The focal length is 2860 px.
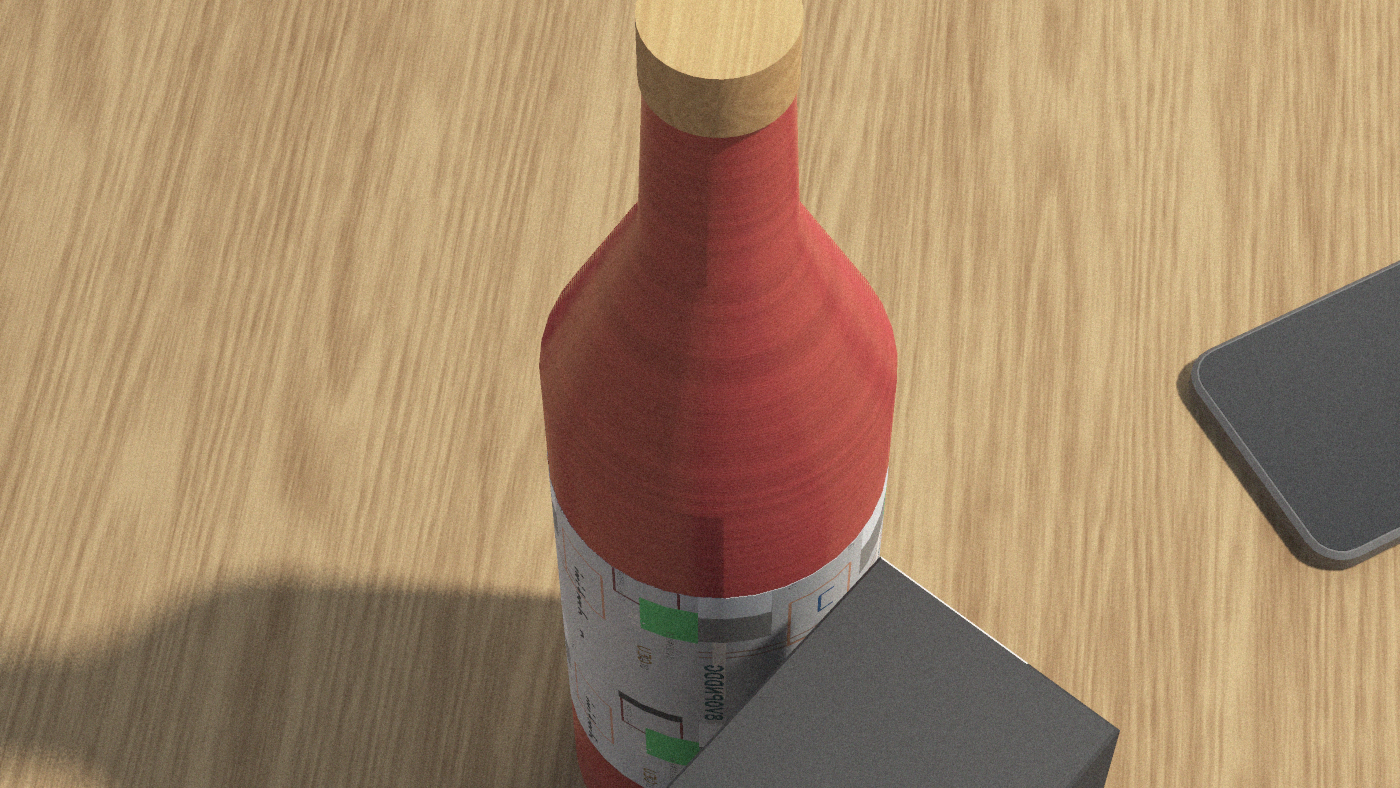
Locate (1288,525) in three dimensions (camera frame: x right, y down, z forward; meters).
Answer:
(0.163, 0.036, 0.793)

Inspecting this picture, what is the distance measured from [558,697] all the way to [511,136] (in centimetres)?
18.9

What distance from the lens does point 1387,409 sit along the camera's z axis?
80.7 cm

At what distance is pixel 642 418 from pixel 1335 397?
0.30m

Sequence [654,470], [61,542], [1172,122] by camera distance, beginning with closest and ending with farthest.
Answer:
[654,470], [61,542], [1172,122]

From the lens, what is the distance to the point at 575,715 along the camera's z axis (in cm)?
72.9

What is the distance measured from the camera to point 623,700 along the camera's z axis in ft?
2.22

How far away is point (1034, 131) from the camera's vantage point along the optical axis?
2.853ft

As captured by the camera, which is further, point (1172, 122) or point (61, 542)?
point (1172, 122)

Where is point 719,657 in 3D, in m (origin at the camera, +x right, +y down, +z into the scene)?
(0.004, 0.059, 0.641)

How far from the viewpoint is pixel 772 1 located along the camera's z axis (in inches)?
20.07

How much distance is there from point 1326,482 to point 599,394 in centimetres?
28.9

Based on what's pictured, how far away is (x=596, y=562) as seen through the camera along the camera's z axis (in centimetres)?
62.6

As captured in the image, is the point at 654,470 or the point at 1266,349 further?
the point at 1266,349

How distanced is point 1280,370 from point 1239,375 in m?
0.01

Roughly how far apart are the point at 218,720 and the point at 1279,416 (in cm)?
30.6

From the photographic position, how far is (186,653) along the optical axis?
778mm

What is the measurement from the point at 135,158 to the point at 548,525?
0.18m

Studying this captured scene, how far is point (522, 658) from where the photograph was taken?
77.6 centimetres

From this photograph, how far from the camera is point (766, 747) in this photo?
0.58 m

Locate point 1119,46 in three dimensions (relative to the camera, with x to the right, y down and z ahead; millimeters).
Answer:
(130, -108, 887)

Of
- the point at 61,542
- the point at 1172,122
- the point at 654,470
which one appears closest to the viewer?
the point at 654,470

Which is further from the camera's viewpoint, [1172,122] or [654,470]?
[1172,122]
